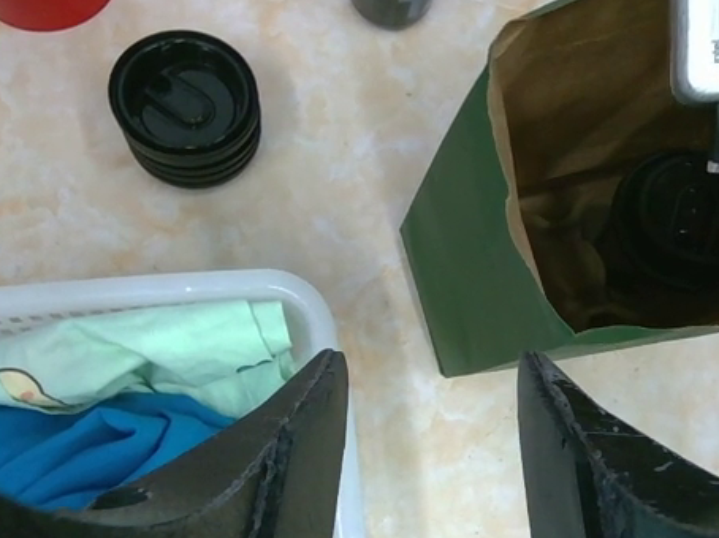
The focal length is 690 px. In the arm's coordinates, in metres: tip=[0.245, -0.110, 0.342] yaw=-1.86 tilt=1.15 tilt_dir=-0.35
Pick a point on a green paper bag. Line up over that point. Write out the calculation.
Green paper bag: at (570, 113)
Where the gripper would land: (369, 441)
Offset right in the image ≈ 0.099 m
Offset up in the image ≈ 0.166 m
Image right, in the arm's axes = (cos(yaw), sin(yaw)) = (cos(-1.86), sin(-1.86)) = (-0.285, -0.958)
Image up, in the arm's axes = (-sin(yaw), cos(yaw)) = (0.958, -0.285)
Move = offset right * image right + offset up * image up = 0.099 * (-0.285, -0.958) + 0.166 * (0.958, -0.285) = (0.131, -0.142) m
Target = tip + move = (0.245, -0.110) + (0.131, -0.142) = (0.376, -0.252) m
Distance to move = sqrt(0.131^2 + (-0.142)^2) = 0.193 m
Lined up before moving (within 0.02 m)? 0.193 >= 0.02, so no
